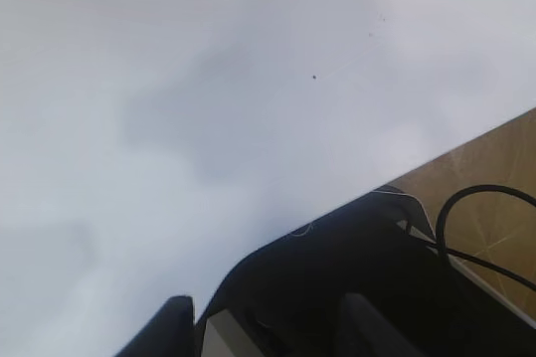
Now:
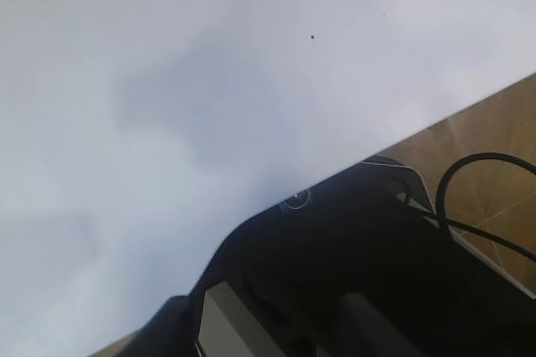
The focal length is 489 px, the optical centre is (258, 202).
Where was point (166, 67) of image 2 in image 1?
[176, 100]
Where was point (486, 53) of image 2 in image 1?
[484, 88]
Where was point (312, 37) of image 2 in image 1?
[314, 77]
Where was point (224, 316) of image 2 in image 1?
[225, 344]
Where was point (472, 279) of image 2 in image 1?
[475, 309]
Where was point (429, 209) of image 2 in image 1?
[430, 237]
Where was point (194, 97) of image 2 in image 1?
[202, 130]
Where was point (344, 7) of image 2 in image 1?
[347, 45]
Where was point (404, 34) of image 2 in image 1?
[404, 70]
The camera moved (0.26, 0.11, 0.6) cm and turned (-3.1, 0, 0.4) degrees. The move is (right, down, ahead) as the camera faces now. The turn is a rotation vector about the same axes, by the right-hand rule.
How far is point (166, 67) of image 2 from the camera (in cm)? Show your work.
Match in image 1: (176, 100)
Lens distortion: small
With the camera's turn undone = (176, 100) rotated by (3.1, 0, -0.4) degrees = (174, 73)
Shift in x = 174 − 166 = 8 px, too small to triangulate
Estimated depth ≈ 23.2 cm
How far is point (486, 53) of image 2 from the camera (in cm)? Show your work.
Match in image 1: (484, 88)
Lens distortion: small
With the camera's turn undone = (484, 88) rotated by (3.1, 0, -0.4) degrees = (486, 58)
Shift in y = 58 − 53 = 5 px, too small to triangulate
Estimated depth ≈ 26.9 cm
